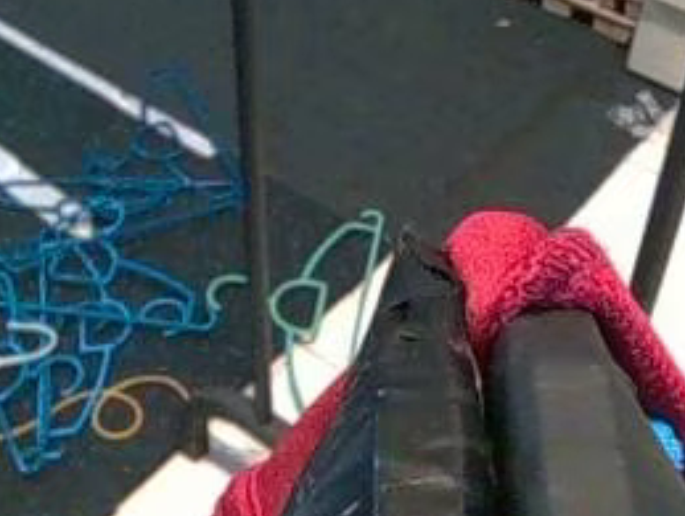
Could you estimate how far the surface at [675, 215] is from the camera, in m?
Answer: Approx. 0.628 metres.
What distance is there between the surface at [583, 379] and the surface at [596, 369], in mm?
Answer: Approx. 2 millimetres.
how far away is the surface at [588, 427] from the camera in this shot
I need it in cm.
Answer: Approx. 7.4 centimetres.
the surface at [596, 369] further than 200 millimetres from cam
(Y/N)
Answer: N.
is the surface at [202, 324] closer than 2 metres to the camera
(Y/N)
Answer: Y.
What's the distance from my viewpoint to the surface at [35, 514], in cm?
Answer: Approx. 99.6 centimetres.
